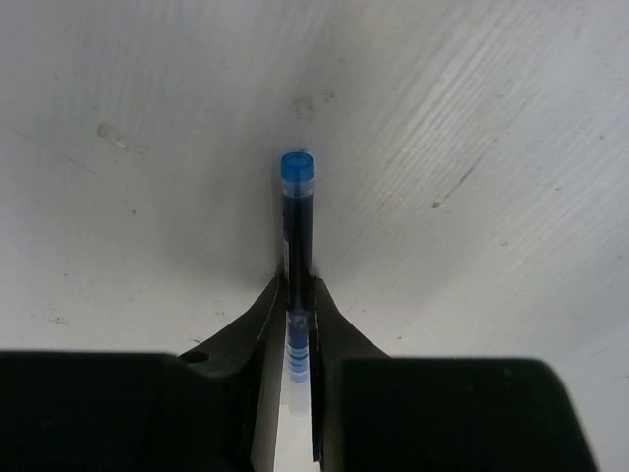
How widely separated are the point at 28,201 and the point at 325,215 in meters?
0.094

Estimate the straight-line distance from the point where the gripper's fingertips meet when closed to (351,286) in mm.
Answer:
21

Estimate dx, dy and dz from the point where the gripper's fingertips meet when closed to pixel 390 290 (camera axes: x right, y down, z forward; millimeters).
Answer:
(37, 3, 5)

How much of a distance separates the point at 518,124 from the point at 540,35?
0.077 ft

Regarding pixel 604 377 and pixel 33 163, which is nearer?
pixel 33 163

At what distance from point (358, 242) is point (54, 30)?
0.339 feet

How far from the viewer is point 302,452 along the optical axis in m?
0.251

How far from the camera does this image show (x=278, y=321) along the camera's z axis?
0.384ft

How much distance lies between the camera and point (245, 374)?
0.064 meters

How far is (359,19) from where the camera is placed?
0.092 metres

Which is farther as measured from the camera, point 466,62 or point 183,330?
point 183,330

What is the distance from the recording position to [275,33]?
0.306 ft

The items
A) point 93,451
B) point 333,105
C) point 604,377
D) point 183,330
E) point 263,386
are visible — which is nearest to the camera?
point 93,451

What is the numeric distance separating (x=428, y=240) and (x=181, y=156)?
0.287ft

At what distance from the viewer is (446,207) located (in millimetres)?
129

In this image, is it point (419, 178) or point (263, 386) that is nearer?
point (263, 386)

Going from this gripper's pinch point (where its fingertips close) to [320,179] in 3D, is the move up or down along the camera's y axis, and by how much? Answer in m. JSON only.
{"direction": "up", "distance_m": 0.036}

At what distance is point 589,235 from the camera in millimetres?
140

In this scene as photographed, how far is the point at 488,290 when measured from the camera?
6.15 inches

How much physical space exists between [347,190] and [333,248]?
0.024 metres

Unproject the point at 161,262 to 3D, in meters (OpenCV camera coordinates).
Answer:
(-0.055, 0.007, 0.139)

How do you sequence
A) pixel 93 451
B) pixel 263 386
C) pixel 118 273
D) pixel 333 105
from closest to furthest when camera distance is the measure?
pixel 93 451 → pixel 263 386 → pixel 333 105 → pixel 118 273

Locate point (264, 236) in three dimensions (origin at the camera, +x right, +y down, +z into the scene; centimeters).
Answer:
(-1.7, -0.2, 13.3)

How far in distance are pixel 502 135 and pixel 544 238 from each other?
49 millimetres

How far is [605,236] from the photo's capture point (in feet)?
0.460

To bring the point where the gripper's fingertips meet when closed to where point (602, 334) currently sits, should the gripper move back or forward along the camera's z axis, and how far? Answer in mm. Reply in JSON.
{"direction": "forward", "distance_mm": 31}

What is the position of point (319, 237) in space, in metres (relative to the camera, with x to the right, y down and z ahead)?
(0.002, -0.002, 0.135)
